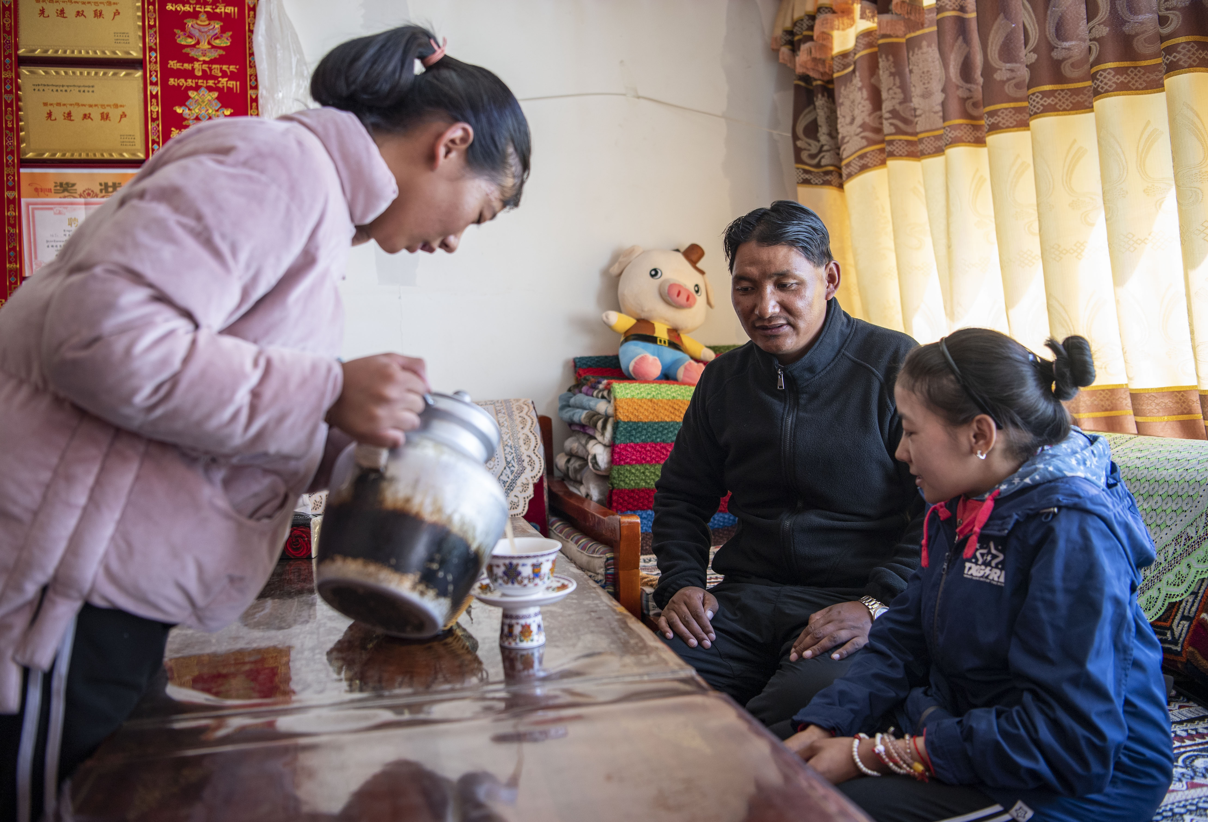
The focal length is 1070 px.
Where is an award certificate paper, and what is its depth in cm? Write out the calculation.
Location: (61, 207)
Edge pixels: (22, 243), (121, 168)
Size in pixels = sqrt((121 - 22)^2 + (243 - 168)^2) = 124 px
Real size: about 28.7 cm
Distance from the camera = focal length * real size / size in pixels = 1070 * 28.7 / 124 = 247.7 cm
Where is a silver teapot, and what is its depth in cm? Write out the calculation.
Location: (412, 521)
Edge pixels: (366, 623), (468, 396)
Size in pixels = sqrt((468 - 366)^2 + (623 - 396)^2) = 249 px
Real size: about 25.2 cm
Distance from the camera = focal length * real size / size in pixels = 1070 * 25.2 / 249 = 108.3 cm
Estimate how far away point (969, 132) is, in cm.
220.6
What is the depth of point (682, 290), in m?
2.589
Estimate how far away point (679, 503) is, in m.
1.903
